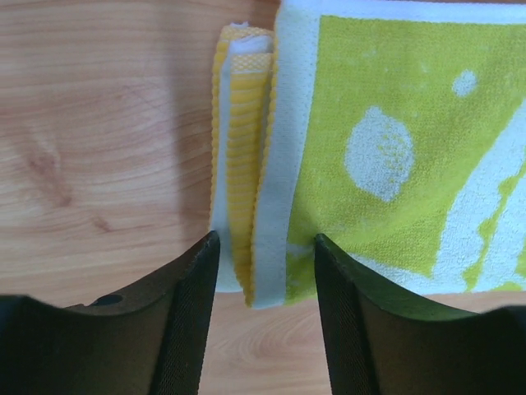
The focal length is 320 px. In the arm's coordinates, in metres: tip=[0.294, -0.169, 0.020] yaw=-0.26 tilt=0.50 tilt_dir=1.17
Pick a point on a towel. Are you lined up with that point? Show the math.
Towel: pixel (395, 144)
Where the gripper would land: (266, 244)
Error right in the picture: about 0.056 m
Error up in the picture: about 0.046 m
Picture right, in the arm's axes = (cos(yaw), sin(yaw)) = (cos(-0.26), sin(-0.26)) = (0.966, -0.257)
Picture up, in the arm's axes = (-sin(yaw), cos(yaw)) = (0.257, 0.966)
Move = error right * picture right + error up * picture up = 0.056 * (0.966, -0.257) + 0.046 * (0.257, 0.966) = (0.066, 0.030) m
Goal = tip + move = (0.294, -0.169) + (0.066, 0.030) = (0.360, -0.139) m
Length of the move = sqrt(0.066^2 + 0.030^2) = 0.072 m
Lined up (within 0.02 m)? 0.072 >= 0.02, so no
